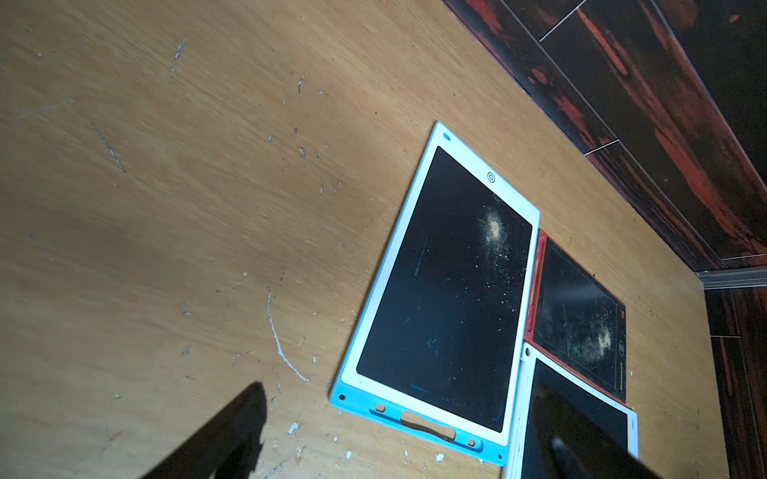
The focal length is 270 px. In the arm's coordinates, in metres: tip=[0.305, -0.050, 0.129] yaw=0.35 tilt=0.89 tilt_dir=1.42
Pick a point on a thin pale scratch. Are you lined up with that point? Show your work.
Thin pale scratch: at (94, 125)
Spot straight below the gripper: (305, 357)
Gap right in the image ≈ -0.139 m
Gap up in the image ≈ 0.133 m
Image right, in the arm's axes = (cos(yaw), sin(yaw)) = (cos(0.35), sin(0.35)) = (0.939, 0.343)
Image up, in the arm's axes = (-sin(yaw), cos(yaw)) = (-0.343, 0.939)
Move = gap right × image right + gap up × image up = -0.139 × (0.939, 0.343) + 0.133 × (-0.343, 0.939) = (-0.176, 0.077) m
Goal = tip + move = (0.305, -0.050) + (-0.176, 0.077) = (0.129, 0.027) m
Length of the move = √((-0.176)² + 0.077²) = 0.192 m
Lined up (within 0.02 m)? 0.192 ≥ 0.02, so no
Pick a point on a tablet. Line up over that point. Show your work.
Tablet: at (430, 363)
Spot straight below the gripper: (305, 357)
Gap right in the image ≈ 0.110 m
Gap up in the image ≈ -0.009 m
Image right, in the arm's axes = (cos(yaw), sin(yaw)) = (cos(0.35), sin(0.35)) = (0.939, 0.343)
Image up, in the arm's axes = (-sin(yaw), cos(yaw)) = (-0.343, 0.939)
Move = gap right × image right + gap up × image up = 0.110 × (0.939, 0.343) + (-0.009) × (-0.343, 0.939) = (0.106, 0.029) m
Goal = tip + move = (0.305, -0.050) + (0.106, 0.029) = (0.411, -0.021) m
Length of the move = √(0.106² + 0.029²) = 0.110 m
Lined up before moving (within 0.02 m)? 0.110 ≥ 0.02, so no
